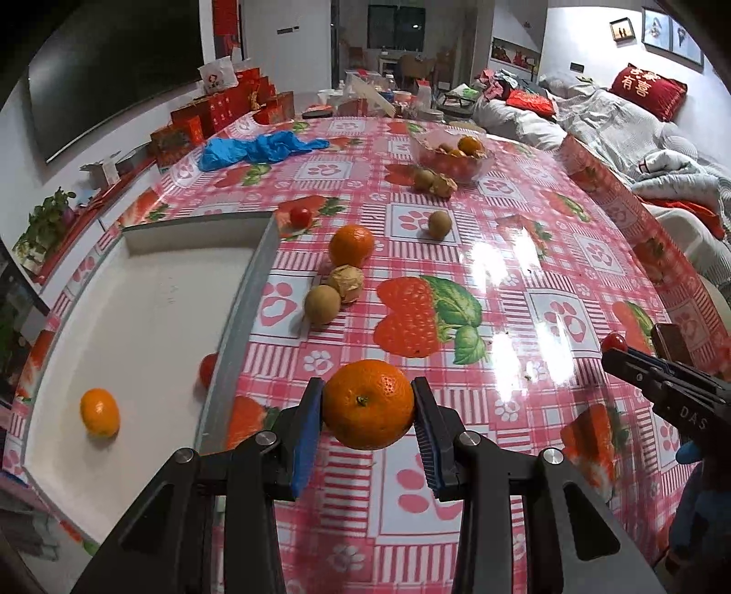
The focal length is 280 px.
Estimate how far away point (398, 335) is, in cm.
19.8
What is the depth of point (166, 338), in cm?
18.4
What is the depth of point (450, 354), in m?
0.189
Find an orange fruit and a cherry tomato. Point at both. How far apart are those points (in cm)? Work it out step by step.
Orange fruit: pixel (351, 244), depth ≈ 21.0 cm
Cherry tomato: pixel (607, 345), depth ≈ 15.1 cm
Gap in the image plane ≈ 20.4 cm
Depth gap = 21.0 − 15.1 = 5.9 cm
Straight-line distance = √(gap in the image plane² + depth gap²) = √(20.4² + 5.9²) = 21.2 cm
